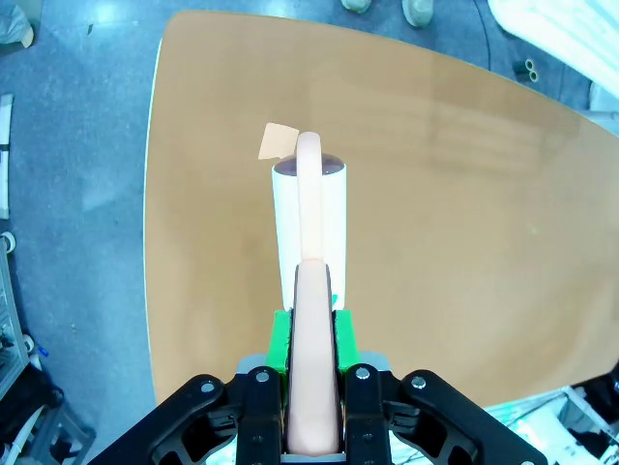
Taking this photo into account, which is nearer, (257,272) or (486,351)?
(257,272)

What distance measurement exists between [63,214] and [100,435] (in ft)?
3.664

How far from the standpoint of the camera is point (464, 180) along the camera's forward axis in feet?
1.476

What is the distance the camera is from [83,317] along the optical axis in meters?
1.169

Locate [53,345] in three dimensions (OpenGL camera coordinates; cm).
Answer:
(-109.6, -46.1, -117.6)

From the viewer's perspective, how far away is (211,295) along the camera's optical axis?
0.437m

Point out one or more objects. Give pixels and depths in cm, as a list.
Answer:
- roller [310,223]: 15.5 cm
- table [463,194]: 45.5 cm

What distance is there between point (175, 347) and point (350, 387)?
41.6cm

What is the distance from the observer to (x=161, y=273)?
41.8 cm

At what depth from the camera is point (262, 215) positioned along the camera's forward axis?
421mm

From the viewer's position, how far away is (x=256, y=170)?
405mm

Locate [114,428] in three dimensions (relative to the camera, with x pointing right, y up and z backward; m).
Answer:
(-0.938, -0.919, -1.335)

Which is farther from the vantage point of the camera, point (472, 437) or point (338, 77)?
point (338, 77)

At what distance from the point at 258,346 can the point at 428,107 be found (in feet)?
1.292

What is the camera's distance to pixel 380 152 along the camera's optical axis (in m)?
0.423

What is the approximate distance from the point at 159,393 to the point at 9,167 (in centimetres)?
115.2

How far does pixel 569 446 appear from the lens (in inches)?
24.89

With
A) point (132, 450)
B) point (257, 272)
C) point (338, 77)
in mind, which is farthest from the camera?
point (257, 272)
